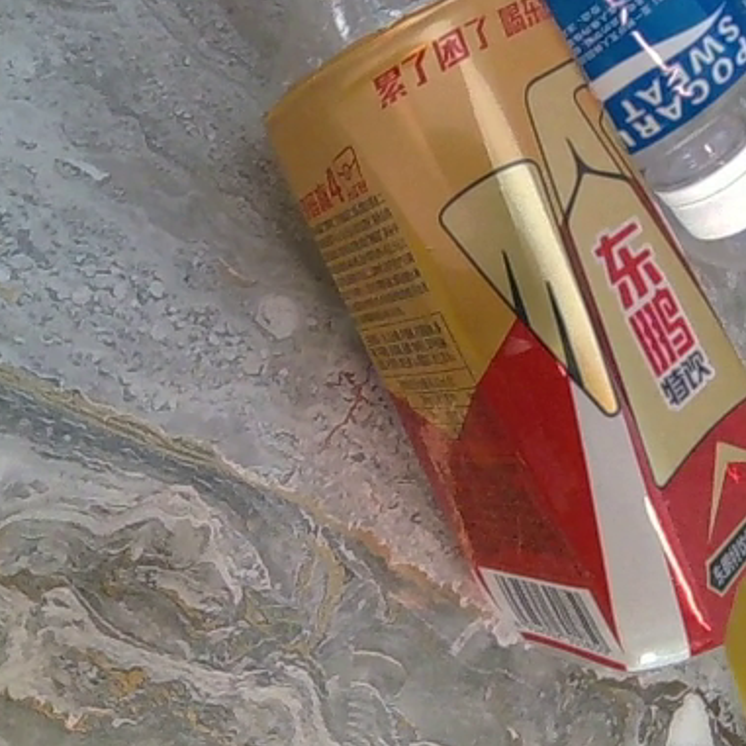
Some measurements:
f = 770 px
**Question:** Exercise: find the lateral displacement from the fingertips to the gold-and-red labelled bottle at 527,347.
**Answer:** Right by 3.3 centimeters

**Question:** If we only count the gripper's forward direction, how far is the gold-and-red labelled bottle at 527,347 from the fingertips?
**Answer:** Approximately 5.8 centimeters

